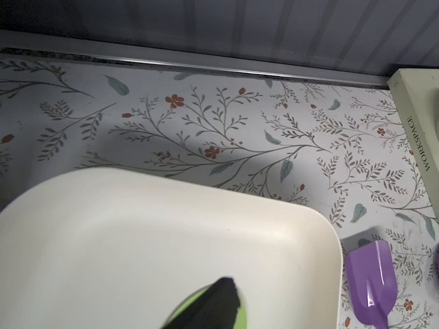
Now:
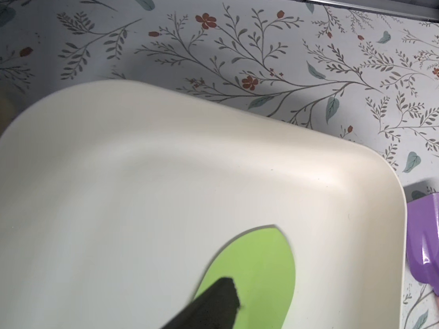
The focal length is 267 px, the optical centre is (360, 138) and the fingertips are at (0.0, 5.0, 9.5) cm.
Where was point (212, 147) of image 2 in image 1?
[174, 213]
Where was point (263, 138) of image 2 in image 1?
[220, 206]
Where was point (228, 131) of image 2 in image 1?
[189, 201]
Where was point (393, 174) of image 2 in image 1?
[332, 229]
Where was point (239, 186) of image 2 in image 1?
[197, 245]
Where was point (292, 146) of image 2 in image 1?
[245, 211]
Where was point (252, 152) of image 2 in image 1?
[210, 217]
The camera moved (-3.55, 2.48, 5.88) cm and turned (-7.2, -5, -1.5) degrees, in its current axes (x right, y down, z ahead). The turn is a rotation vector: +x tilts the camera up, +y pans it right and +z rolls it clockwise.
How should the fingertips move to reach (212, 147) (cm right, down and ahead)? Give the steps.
In image 1: (174, 213)
Lens distortion: small, but non-square pixels can throw off triangulation
Depth by eye ≈ 24.5 cm
Right of the camera = (x - centre x) × depth / focal length = (212 - 360) × 24.5 / 267 = -13.6 cm
Down from the camera = (y - centre y) × depth / focal length = (147 - 138) × 24.5 / 267 = 0.8 cm
From the fingertips = (right, down, depth) - fingertips = (-13.6, 0.8, 24.5) - (0.0, 5.0, 9.5) = (-13.6, -4.2, 15.0) cm
Is that point where the fingertips would close? no
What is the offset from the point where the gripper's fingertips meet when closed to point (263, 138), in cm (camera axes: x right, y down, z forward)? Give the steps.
In image 1: (220, 206)
Lens distortion: small, but non-square pixels can throw off triangulation
Depth by eye ≈ 23.3 cm
Right of the camera = (x - centre x) × depth / focal length = (263 - 360) × 23.3 / 267 = -8.5 cm
Down from the camera = (y - centre y) × depth / focal length = (138 - 138) × 23.3 / 267 = 0.0 cm
From the fingertips = (right, down, depth) - fingertips = (-8.5, 0.0, 23.3) - (0.0, 5.0, 9.5) = (-8.5, -5.0, 13.8) cm
Is that point where the fingertips would close? no
